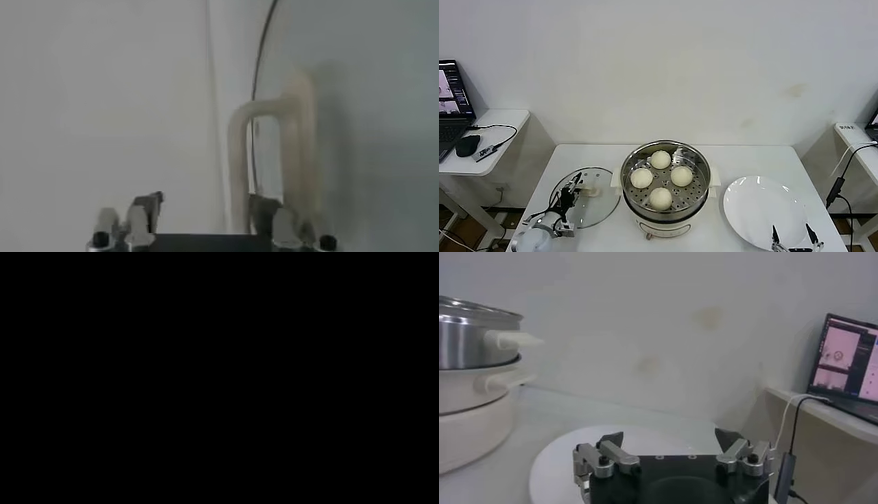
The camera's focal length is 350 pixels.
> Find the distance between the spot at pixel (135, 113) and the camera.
The spot at pixel (135, 113) is at a depth of 483 mm.
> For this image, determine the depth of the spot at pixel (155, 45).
Seen from the camera, the spot at pixel (155, 45) lies at a depth of 493 mm.
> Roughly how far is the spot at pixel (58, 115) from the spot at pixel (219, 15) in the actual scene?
A string stretched from the spot at pixel (58, 115) to the spot at pixel (219, 15) would measure 259 mm.
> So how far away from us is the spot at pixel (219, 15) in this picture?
From the viewpoint of this photo, the spot at pixel (219, 15) is 451 mm away.
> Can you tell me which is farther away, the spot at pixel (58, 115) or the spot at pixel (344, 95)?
Between the spot at pixel (58, 115) and the spot at pixel (344, 95), the object deeper in the scene is the spot at pixel (58, 115).
